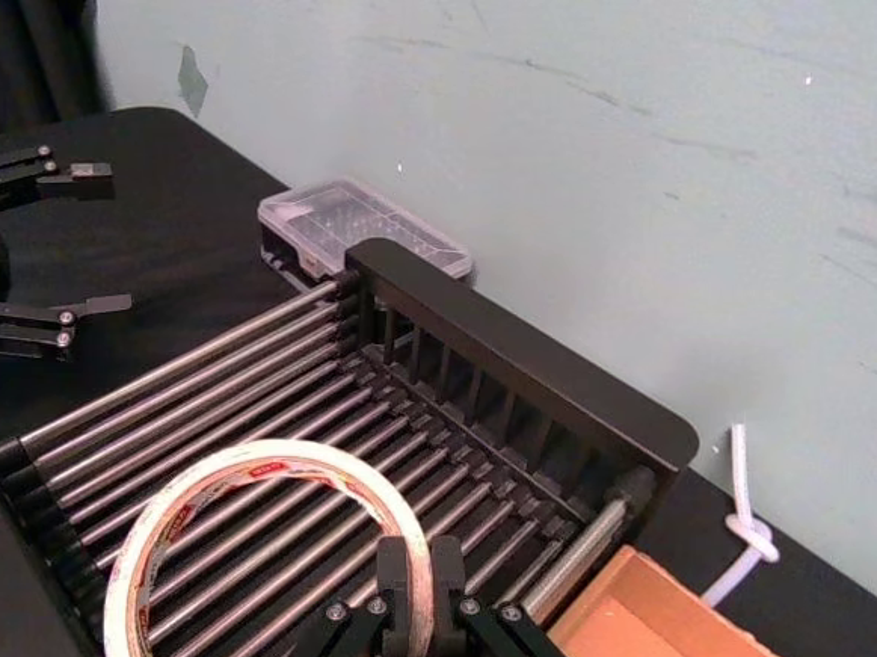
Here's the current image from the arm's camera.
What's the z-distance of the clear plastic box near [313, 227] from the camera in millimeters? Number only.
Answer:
432
